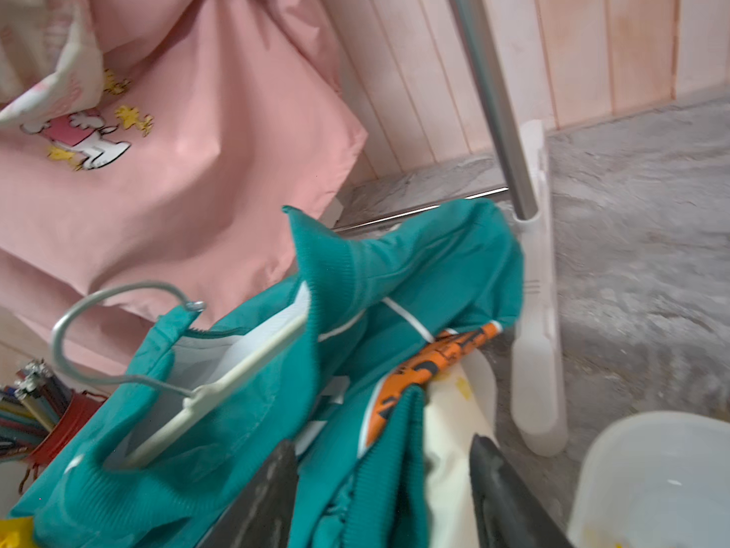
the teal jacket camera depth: 20.6 cm
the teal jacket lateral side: right
